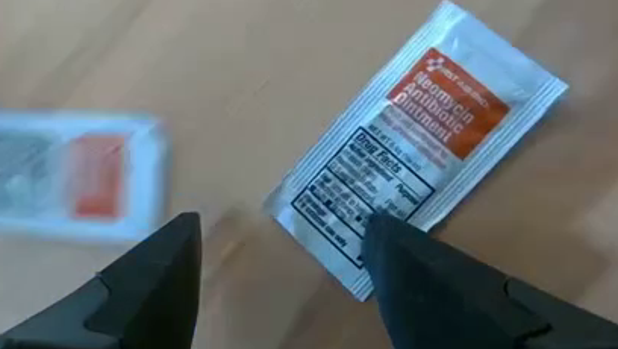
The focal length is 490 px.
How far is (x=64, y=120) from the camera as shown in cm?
12.0

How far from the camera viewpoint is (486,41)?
0.358 feet

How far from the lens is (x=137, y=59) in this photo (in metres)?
0.119

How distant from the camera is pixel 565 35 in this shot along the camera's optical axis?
11.0 cm

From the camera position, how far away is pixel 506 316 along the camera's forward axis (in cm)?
6.7

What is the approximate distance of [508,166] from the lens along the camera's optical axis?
110mm

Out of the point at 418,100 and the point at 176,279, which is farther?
the point at 418,100

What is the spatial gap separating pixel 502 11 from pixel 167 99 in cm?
7.9

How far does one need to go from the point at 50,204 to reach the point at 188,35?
0.184 ft

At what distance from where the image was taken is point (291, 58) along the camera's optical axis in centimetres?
11.5

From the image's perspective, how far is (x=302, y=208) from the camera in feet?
0.364

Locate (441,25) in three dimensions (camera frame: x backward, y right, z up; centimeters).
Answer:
(-11.0, 2.9, 3.3)

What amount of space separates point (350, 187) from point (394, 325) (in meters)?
0.030

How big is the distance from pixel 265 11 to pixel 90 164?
0.192 feet

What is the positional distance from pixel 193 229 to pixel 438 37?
0.220ft

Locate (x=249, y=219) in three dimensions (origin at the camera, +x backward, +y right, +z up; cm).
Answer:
(-11.5, -1.4, -1.0)

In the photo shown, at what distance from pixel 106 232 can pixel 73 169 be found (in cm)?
1.9

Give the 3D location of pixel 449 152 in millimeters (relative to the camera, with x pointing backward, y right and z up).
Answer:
(-108, 29, 5)

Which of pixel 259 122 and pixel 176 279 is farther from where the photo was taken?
pixel 259 122

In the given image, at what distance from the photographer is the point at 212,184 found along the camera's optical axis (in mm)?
116
